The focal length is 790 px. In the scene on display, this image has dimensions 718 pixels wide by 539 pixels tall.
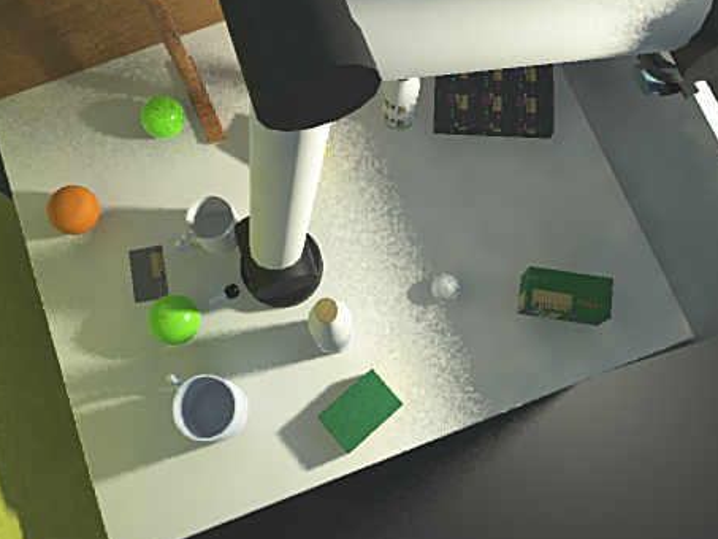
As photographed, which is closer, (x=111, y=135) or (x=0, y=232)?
(x=111, y=135)

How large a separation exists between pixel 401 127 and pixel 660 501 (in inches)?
44.74

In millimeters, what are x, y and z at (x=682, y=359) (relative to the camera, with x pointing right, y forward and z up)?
(775, 1917, -213)

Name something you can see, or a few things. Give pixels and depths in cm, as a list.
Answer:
- bottle [400,102]: 118.3 cm
- card [148,273]: 124.3 cm
- box [565,295]: 115.6 cm

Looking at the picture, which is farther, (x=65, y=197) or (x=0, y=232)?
(x=0, y=232)

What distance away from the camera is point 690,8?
2.174 feet

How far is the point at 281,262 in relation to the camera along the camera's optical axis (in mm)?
1055

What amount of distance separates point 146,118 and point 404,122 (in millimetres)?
412

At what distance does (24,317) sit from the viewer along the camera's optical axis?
1.55 metres

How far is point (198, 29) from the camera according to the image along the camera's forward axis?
4.373 feet

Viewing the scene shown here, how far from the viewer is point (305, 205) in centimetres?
86.5

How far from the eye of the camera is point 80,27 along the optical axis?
120.9cm

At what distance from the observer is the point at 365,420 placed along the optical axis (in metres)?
1.15

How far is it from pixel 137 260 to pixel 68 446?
51.3 cm

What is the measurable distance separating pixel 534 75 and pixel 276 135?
0.73 m

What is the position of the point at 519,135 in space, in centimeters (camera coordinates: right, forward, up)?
(26.0, 127.8, 21.8)

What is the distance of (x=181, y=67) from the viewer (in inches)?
45.71

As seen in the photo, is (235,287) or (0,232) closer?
(235,287)
